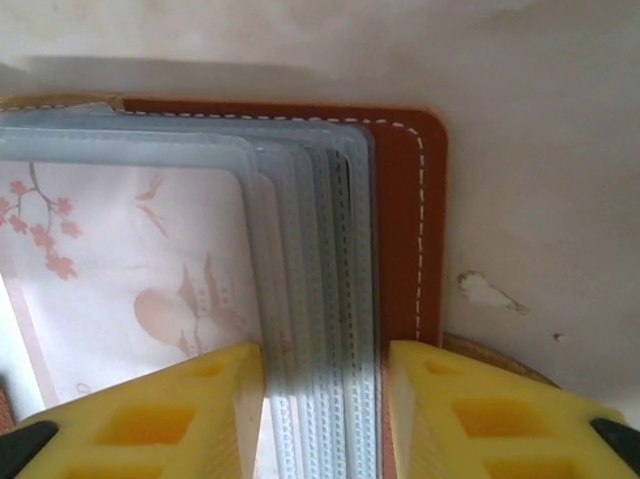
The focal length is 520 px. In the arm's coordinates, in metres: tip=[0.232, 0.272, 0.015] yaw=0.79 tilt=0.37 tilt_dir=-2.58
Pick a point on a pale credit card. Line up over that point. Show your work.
Pale credit card: at (127, 259)
Spot straight below the gripper: (326, 365)
Offset right in the picture ≈ -0.037 m
Offset up in the picture ≈ 0.018 m
Picture right, in the arm's axes = (cos(yaw), sin(yaw)) = (cos(0.79), sin(0.79)) = (0.704, 0.710)
Picture up, in the arm's axes = (-sin(yaw), cos(yaw)) = (-0.710, 0.704)
Move = offset right × picture right + offset up × picture up = -0.037 × (0.704, 0.710) + 0.018 × (-0.710, 0.704) = (-0.039, -0.014) m
Target = tip + move = (0.232, 0.272) + (-0.039, -0.014) = (0.193, 0.258) m
Length of the move = √((-0.039)² + (-0.014)²) = 0.041 m
Lined up already (within 0.02 m)? 0.041 ≥ 0.02, so no
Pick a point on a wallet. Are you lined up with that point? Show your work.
Wallet: at (408, 204)
Spot straight below the gripper: (326, 365)
Offset right in the picture ≈ 0.012 m
Offset up in the picture ≈ 0.032 m
Picture right, in the arm's axes = (cos(yaw), sin(yaw)) = (cos(0.79), sin(0.79)) = (0.704, 0.710)
Picture up, in the arm's axes = (-sin(yaw), cos(yaw)) = (-0.710, 0.704)
Move = offset right × picture right + offset up × picture up = 0.012 × (0.704, 0.710) + 0.032 × (-0.710, 0.704) = (-0.014, 0.031) m
Target = tip + move = (0.232, 0.272) + (-0.014, 0.031) = (0.218, 0.303) m
Length of the move = √((-0.014)² + 0.031²) = 0.034 m
Lined up (within 0.02 m)? 0.034 ≥ 0.02, so no
